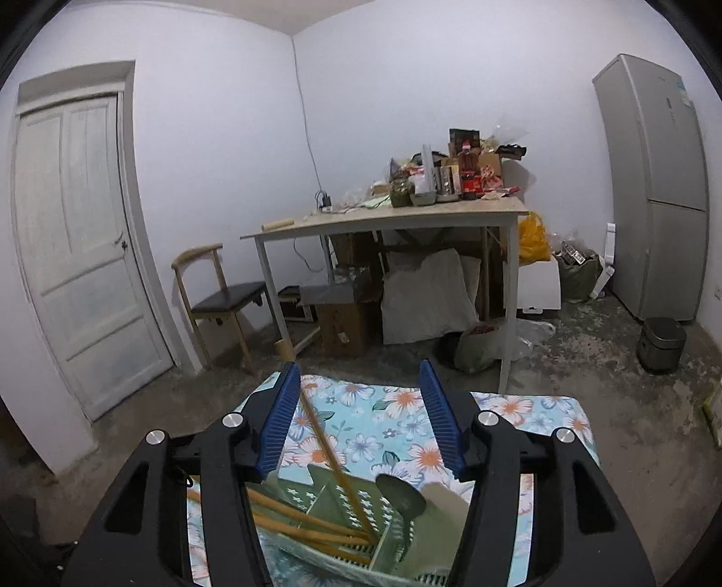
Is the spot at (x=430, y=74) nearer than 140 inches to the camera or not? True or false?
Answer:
true
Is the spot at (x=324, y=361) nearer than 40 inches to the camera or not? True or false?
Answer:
false
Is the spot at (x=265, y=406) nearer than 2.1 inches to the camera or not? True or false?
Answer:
false
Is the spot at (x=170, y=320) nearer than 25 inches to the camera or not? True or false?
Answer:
false
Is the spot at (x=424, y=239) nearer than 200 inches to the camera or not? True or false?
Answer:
true
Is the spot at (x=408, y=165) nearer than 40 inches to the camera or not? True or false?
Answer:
false
